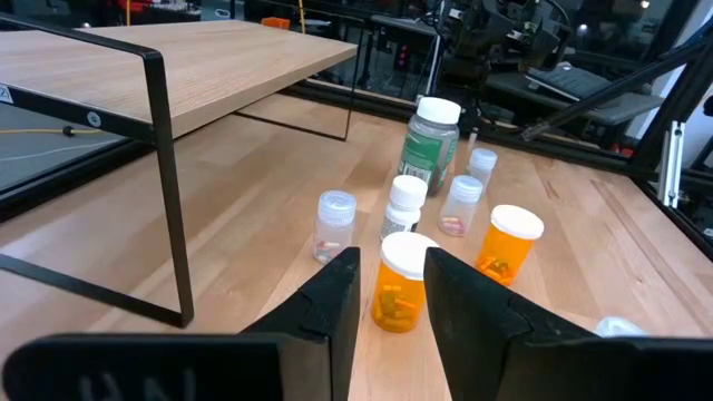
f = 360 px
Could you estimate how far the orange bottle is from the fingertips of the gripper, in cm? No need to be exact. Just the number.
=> 14
